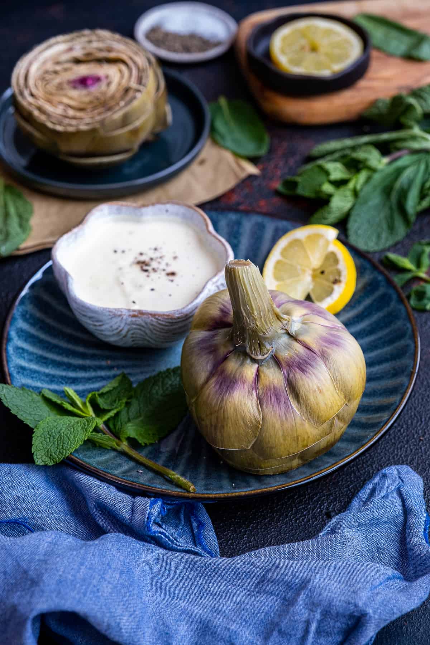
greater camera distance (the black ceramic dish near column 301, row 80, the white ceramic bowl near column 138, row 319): the black ceramic dish
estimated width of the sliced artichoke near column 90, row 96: 4.1 inches
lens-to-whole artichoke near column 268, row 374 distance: 20.5 inches
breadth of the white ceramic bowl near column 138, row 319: 3.7 inches
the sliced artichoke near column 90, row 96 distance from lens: 27.5 inches
